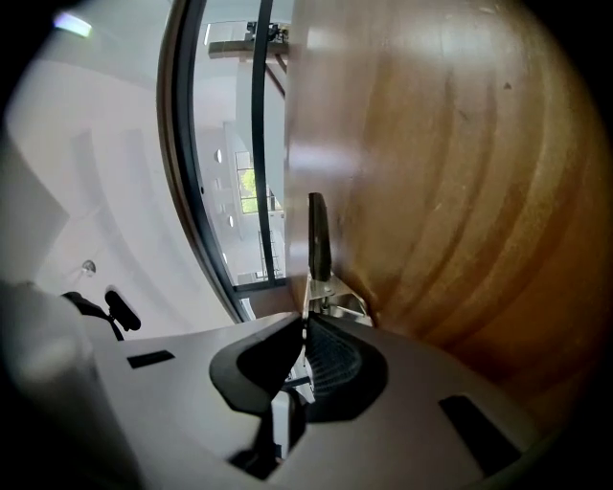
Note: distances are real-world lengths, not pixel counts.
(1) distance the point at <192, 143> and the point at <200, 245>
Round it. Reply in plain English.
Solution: The vector from the point at <192, 143> to the point at <200, 245> has a length of 30cm.
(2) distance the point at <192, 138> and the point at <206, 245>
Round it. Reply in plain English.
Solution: The vector from the point at <192, 138> to the point at <206, 245> has a length of 32cm.
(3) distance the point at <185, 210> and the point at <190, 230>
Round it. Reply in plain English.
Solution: The vector from the point at <185, 210> to the point at <190, 230> has a length of 7cm.
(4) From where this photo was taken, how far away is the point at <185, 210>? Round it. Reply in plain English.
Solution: The camera sees the point at <185, 210> at a depth of 33cm.
